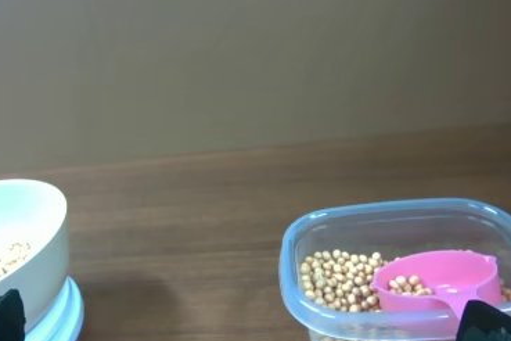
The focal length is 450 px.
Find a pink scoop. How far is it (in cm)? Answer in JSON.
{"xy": [457, 272], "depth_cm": 30.2}
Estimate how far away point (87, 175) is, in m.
0.623
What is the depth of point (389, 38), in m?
0.563
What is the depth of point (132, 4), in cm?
55.7
